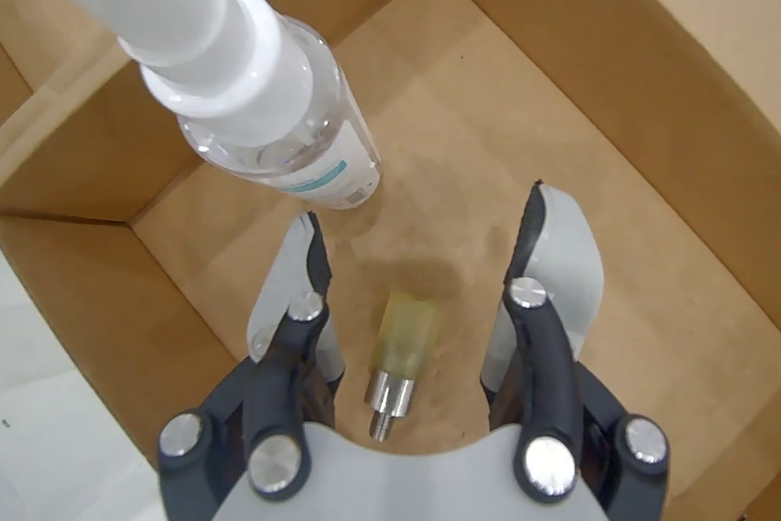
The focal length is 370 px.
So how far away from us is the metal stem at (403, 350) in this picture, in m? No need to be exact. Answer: 0.16
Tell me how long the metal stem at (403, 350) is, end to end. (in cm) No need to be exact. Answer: 6
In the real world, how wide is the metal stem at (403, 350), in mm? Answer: 21
